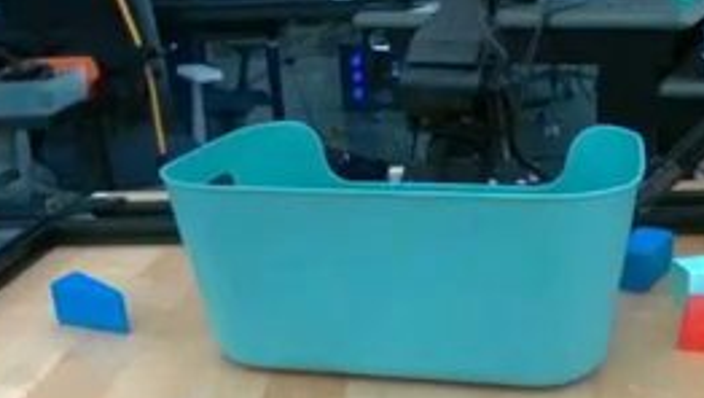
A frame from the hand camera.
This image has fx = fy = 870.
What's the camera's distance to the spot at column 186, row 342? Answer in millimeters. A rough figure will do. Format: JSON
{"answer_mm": 590}
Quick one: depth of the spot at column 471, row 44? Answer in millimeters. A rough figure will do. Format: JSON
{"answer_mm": 716}
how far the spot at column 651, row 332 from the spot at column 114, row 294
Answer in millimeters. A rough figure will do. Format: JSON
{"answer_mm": 369}
